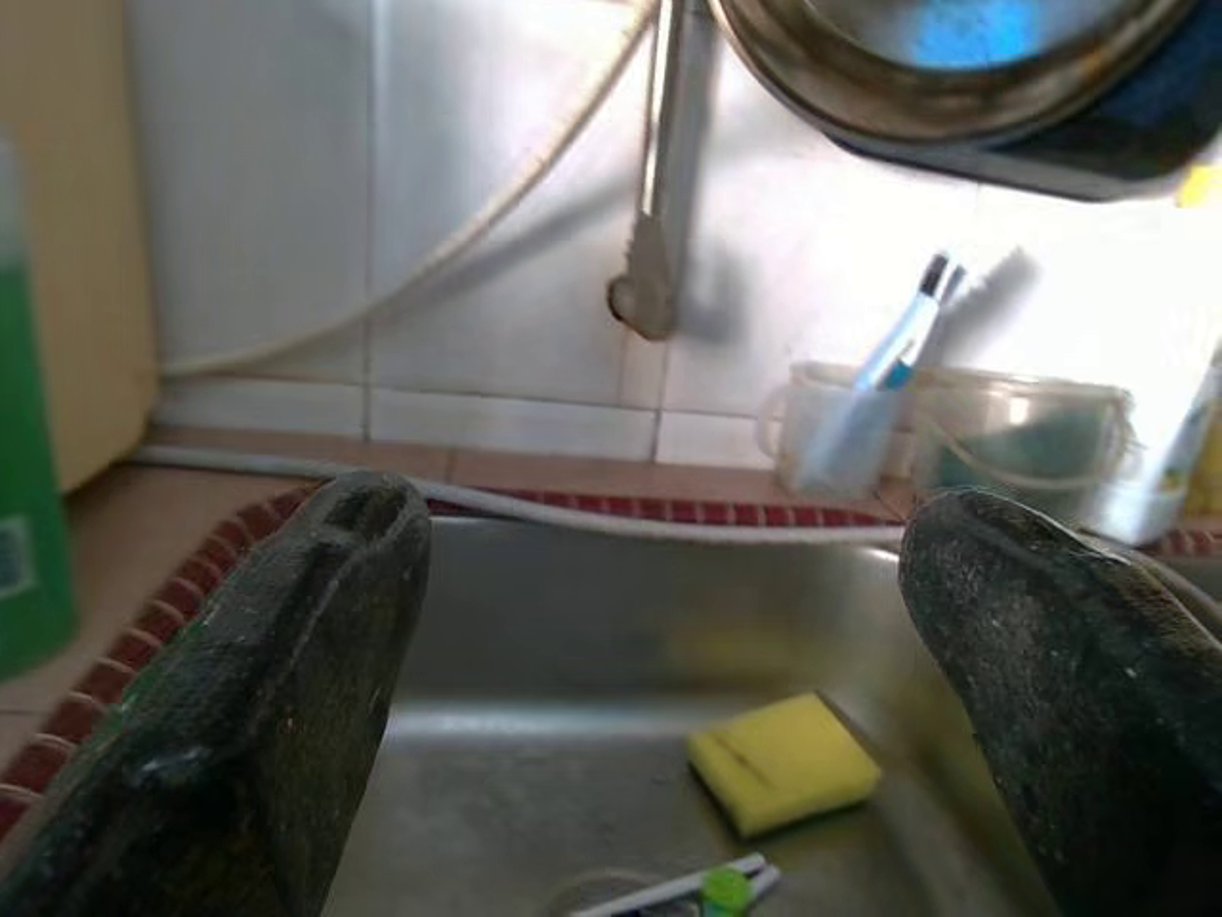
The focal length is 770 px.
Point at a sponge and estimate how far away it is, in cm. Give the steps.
Position in the image: (785, 761)
Opposite edges: (764, 708), (803, 820)
Size in pixels = √((803 − 764)² + (820 − 708)²) = 119 px
Real size ≈ 6.9 cm
Depth = focal length × real size ÷ size in pixels = 770 × 6.9 ÷ 119 = 44.6 cm
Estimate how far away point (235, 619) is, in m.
0.07
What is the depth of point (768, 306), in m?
0.51
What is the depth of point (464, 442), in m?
0.51
